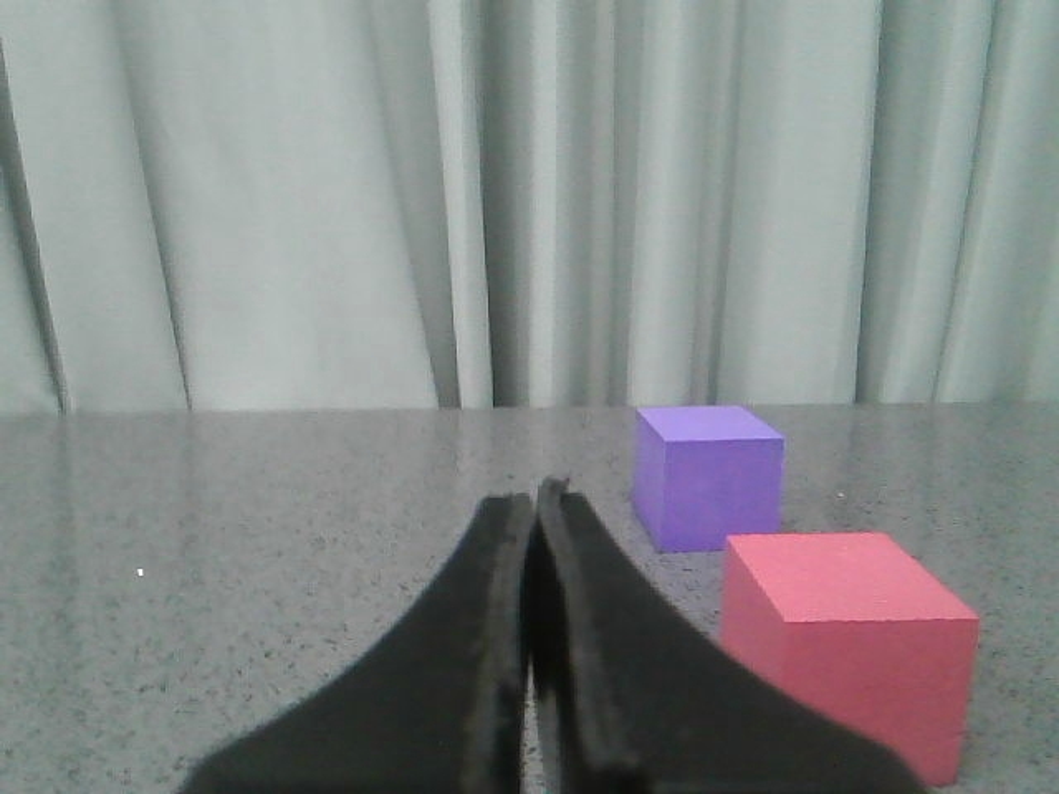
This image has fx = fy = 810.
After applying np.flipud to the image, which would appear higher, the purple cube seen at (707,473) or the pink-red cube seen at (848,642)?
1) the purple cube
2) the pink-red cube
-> 2) the pink-red cube
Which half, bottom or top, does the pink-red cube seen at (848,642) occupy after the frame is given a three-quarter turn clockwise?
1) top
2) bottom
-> 1) top
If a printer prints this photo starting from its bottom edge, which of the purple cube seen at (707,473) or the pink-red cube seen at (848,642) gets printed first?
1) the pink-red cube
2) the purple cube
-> 1) the pink-red cube
